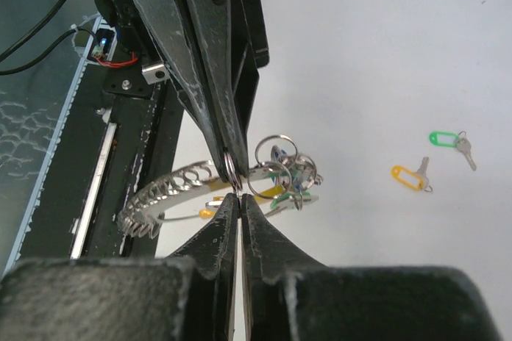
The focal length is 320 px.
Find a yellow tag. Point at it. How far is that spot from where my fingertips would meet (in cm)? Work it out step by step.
Where the fingertips would meet: pixel (239, 201), depth ≈ 14.9 cm
Yellow tag: pixel (408, 177), depth ≈ 45.5 cm
Forward = object depth − fingertip depth = 45.5 − 14.9 = 30.6 cm
Right of the fingertips ≈ 24.1 cm
Down from the fingertips ≈ 0.1 cm
Straight-line distance = √(forward² + right² + down²) = √(30.6² + 24.1² + 0.1²) = 39.0 cm
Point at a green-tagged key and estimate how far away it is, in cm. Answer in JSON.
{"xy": [441, 138], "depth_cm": 48.4}
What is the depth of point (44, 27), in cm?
49.4
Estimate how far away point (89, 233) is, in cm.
39.3
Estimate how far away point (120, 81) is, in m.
0.463
